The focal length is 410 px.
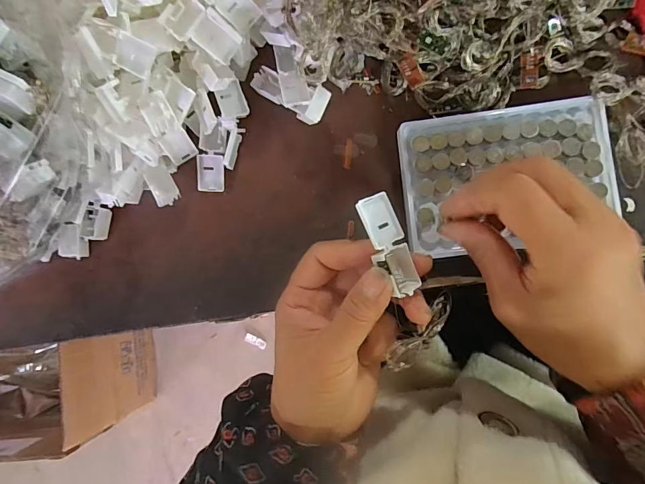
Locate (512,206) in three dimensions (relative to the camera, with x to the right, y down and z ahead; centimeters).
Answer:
(8.7, -1.6, 18.5)

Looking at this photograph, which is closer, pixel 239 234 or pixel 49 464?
pixel 239 234

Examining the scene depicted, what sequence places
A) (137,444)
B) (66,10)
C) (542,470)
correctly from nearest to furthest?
(542,470) → (66,10) → (137,444)

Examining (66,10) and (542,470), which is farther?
(66,10)

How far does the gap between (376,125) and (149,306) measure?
0.725ft

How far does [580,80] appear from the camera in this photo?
27.9cm

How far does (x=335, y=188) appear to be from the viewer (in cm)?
30.2

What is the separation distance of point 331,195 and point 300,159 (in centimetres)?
3.6

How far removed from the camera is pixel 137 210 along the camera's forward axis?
314 millimetres

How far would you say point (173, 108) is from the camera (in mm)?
277

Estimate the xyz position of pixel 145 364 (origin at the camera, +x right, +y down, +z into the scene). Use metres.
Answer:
(-0.440, 0.304, 1.007)

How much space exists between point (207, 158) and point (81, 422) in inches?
29.36

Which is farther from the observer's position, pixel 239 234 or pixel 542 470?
pixel 239 234

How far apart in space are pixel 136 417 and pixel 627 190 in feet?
3.93

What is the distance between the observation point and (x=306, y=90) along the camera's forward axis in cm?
29.0

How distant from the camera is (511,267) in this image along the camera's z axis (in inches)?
8.33

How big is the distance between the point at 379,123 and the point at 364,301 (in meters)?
0.14

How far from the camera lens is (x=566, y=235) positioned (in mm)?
180

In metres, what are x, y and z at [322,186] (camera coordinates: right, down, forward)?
(0.000, -0.042, 0.303)

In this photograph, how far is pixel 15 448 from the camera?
0.84m

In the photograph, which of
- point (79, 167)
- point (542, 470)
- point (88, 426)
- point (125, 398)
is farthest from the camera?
point (125, 398)

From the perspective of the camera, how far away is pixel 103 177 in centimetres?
28.9

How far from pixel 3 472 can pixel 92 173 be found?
4.134 feet
